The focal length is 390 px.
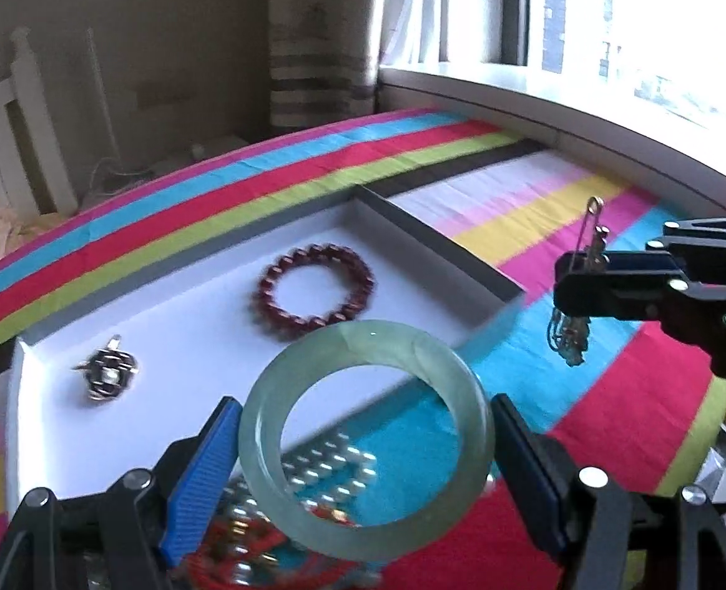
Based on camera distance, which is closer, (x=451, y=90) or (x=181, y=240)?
(x=181, y=240)

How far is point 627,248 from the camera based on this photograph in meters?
0.28

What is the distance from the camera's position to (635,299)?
11.5cm

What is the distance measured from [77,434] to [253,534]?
0.13m

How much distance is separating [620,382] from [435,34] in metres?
0.85

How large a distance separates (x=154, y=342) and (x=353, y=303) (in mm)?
132

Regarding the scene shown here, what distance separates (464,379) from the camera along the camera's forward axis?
0.11 m

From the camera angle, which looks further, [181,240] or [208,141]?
[208,141]

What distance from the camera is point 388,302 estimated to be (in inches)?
9.51

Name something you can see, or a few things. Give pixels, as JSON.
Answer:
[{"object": "black flower ring", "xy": [108, 376]}, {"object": "pale green jade bangle", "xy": [367, 358]}, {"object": "window sill", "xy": [555, 105]}, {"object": "white tray", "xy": [43, 454]}, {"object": "dark red bead bracelet", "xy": [314, 290]}]

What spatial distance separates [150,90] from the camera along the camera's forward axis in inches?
33.42

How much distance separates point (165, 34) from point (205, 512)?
1.17 m

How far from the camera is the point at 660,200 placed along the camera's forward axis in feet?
1.18

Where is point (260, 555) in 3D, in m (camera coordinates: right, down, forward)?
(-0.041, 0.103, 0.123)

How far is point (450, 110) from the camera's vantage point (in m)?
0.62

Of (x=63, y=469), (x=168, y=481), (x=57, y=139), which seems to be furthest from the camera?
(x=57, y=139)

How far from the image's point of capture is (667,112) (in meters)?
0.55

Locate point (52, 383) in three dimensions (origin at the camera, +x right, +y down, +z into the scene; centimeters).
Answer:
(-21.4, 5.9, 19.6)
